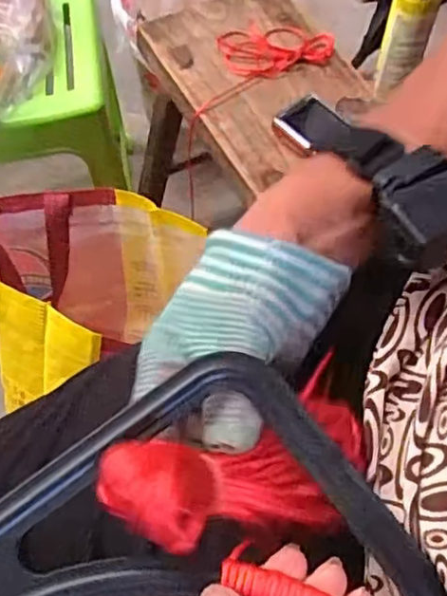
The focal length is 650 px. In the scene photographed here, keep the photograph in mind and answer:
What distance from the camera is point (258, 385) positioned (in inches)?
10.61

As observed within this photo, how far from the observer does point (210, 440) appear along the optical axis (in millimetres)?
262

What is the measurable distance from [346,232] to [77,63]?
53.3 centimetres

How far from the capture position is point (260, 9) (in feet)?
2.508

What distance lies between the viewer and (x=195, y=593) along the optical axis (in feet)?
0.788

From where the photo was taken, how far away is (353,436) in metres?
0.292

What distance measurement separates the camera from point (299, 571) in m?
0.248

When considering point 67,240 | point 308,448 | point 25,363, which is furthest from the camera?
point 67,240

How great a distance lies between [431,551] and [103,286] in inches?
22.35

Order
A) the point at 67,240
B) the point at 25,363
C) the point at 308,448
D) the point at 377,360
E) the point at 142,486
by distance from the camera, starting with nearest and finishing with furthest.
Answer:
the point at 142,486
the point at 308,448
the point at 377,360
the point at 25,363
the point at 67,240

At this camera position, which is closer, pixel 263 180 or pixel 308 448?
pixel 308 448

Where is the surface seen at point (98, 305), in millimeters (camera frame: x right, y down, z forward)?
(-154, 10, 782)

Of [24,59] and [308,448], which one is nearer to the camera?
[308,448]

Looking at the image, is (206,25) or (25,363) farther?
(206,25)

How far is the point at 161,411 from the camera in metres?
0.264

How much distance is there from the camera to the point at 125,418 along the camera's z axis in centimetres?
25.9

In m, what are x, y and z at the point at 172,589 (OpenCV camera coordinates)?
(-0.020, 0.114, 0.240)

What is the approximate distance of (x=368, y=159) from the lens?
1.080ft

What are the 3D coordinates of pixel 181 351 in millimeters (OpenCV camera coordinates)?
(-19, 25, 294)

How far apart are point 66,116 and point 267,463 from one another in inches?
22.15

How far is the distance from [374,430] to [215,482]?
0.088 m

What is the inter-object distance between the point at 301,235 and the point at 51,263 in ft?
1.471

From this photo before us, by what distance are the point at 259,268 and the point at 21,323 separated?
13.84 inches
